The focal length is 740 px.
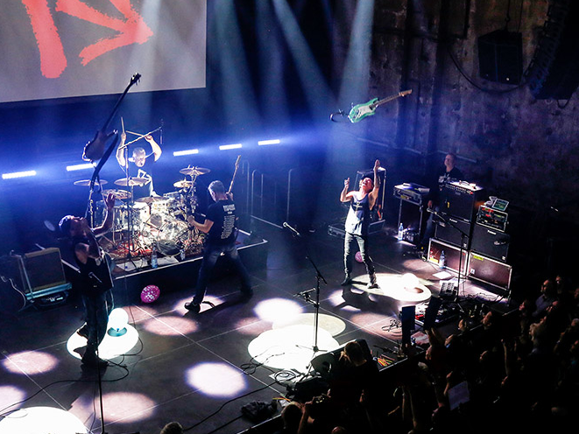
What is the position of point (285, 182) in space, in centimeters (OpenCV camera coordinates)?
(-5, -56, 1200)

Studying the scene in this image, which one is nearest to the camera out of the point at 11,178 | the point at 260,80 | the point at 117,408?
the point at 117,408

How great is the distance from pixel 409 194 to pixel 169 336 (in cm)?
457

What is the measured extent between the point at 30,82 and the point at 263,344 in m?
4.58

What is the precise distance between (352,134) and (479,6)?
320 cm

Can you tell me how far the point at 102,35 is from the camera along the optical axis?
988 centimetres

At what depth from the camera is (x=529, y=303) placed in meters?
7.01

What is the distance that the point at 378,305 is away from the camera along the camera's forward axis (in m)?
8.84

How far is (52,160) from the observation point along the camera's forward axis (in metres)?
9.96

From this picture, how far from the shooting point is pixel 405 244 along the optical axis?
36.5 feet

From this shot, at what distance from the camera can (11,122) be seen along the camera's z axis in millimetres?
9583

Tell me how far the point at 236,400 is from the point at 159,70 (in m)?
5.61

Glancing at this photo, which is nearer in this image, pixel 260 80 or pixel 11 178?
pixel 11 178

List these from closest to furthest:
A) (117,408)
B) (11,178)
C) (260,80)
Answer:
(117,408) < (11,178) < (260,80)

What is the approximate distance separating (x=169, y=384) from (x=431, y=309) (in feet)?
8.78

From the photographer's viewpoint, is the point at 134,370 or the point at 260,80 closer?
the point at 134,370

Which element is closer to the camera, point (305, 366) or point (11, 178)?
point (305, 366)

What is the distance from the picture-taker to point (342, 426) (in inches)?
186

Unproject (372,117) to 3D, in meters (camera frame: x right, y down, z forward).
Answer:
(1.41, -1.68, 12.44)

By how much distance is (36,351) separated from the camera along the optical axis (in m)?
7.60

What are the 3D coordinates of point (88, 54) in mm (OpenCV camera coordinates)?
(-2641, -2141, 9859)

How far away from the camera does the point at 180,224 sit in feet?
31.7

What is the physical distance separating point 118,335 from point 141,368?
24.6 inches
